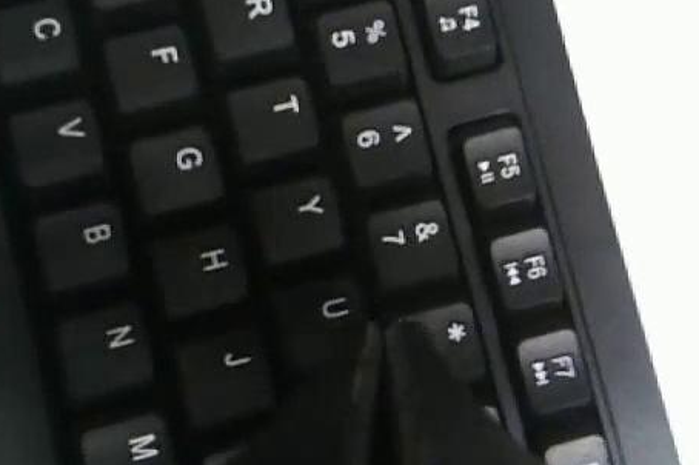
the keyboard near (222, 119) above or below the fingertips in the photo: above
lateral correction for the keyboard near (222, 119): left
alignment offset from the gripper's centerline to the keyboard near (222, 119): left 2.9 cm; up 4.0 cm
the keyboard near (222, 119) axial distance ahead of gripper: 3.4 cm
